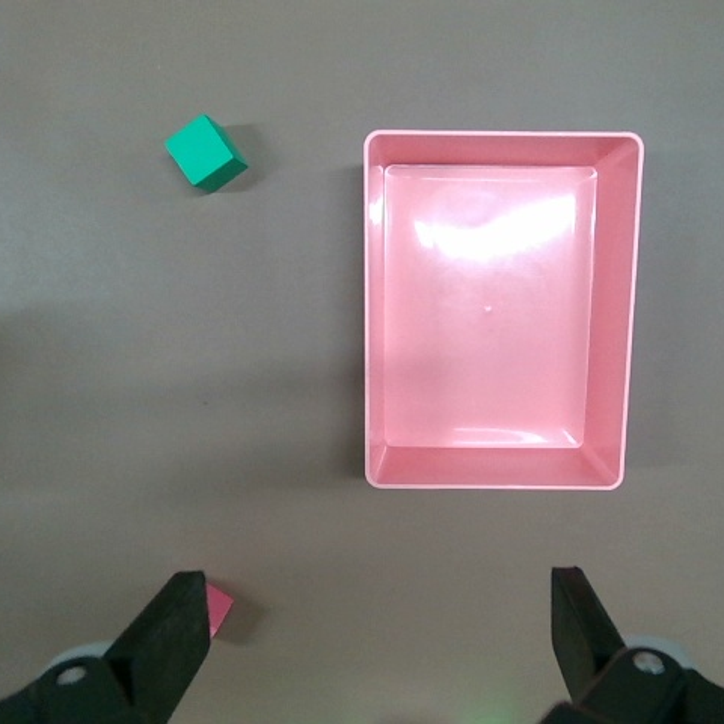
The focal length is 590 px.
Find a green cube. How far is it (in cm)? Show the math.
Position in the image: (201, 147)
Opposite edges: (183, 170), (228, 138)
Size in pixels = √((228 − 183)² + (170 − 138)²) = 55 px
Actual size ≈ 5.3 cm
Distance = focal length × actual size ÷ size in pixels = 590 × 5.3 ÷ 55 = 56.9 cm
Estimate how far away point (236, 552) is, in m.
0.670
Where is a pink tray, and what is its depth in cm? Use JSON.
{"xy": [500, 234], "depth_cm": 60.8}
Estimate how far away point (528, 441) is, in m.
0.644
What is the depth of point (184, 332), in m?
0.628
